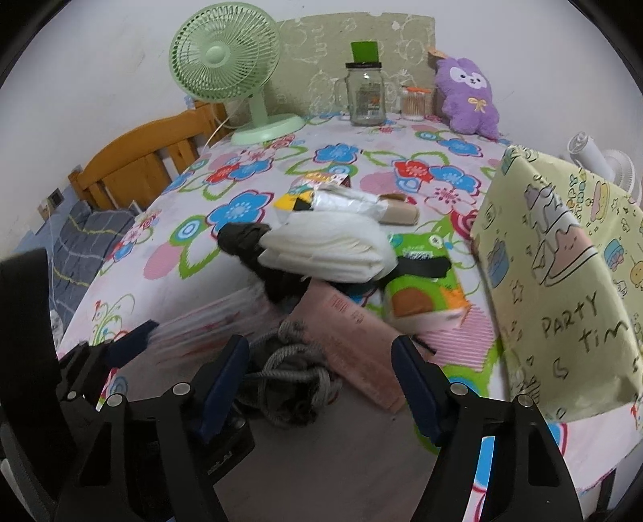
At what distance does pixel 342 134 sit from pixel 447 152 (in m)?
0.194

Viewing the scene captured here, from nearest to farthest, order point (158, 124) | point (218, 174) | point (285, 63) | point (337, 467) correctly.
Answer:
point (337, 467) → point (218, 174) → point (285, 63) → point (158, 124)

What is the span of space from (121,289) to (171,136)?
601 millimetres

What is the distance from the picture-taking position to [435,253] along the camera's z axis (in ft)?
0.525

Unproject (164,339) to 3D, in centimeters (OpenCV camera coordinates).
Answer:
(-11.7, 4.9, 15.6)

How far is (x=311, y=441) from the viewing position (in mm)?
115

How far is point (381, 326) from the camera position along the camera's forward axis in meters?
0.133

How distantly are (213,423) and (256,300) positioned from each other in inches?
4.39

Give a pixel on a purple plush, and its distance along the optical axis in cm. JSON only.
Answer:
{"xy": [470, 96], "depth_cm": 33.2}

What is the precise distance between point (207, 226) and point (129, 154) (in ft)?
2.433

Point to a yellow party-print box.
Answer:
(563, 273)

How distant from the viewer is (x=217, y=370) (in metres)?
0.082

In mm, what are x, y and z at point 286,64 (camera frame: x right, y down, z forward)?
(-81, -515, 439)

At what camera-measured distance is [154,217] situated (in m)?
0.311

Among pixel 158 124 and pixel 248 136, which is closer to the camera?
pixel 248 136

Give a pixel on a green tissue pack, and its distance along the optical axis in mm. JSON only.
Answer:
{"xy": [426, 281], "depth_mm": 144}

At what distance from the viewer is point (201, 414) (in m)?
0.063

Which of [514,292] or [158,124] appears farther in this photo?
[158,124]

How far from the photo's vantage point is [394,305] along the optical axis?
5.47 inches

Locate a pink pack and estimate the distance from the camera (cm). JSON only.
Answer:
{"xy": [354, 333], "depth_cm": 14.0}

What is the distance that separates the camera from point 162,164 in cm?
66.8
